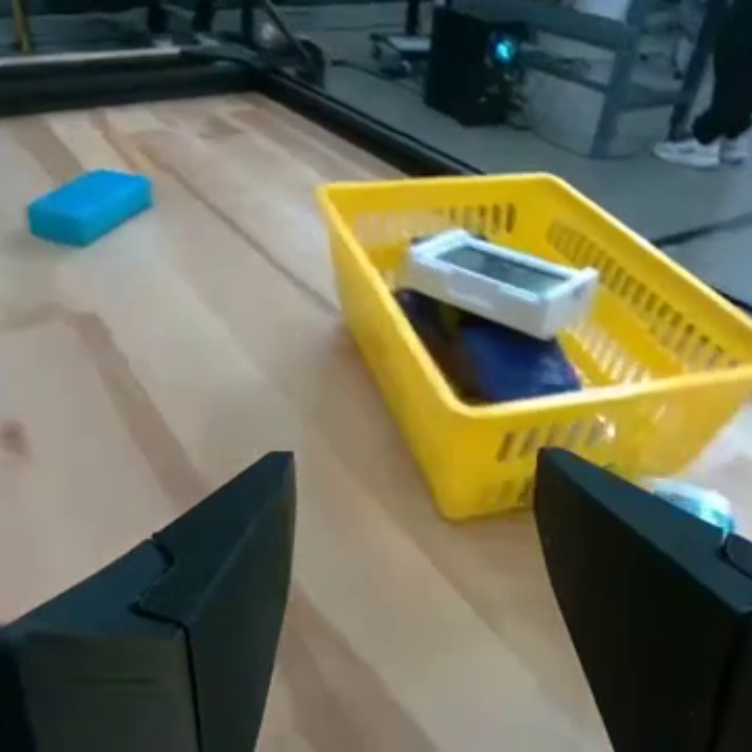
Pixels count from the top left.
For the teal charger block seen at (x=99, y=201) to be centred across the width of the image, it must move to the right.
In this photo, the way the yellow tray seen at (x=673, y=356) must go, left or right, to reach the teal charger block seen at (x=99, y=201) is left.
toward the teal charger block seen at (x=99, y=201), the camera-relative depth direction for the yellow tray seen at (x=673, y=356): farther
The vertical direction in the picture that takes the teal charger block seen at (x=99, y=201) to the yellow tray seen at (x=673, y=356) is down.
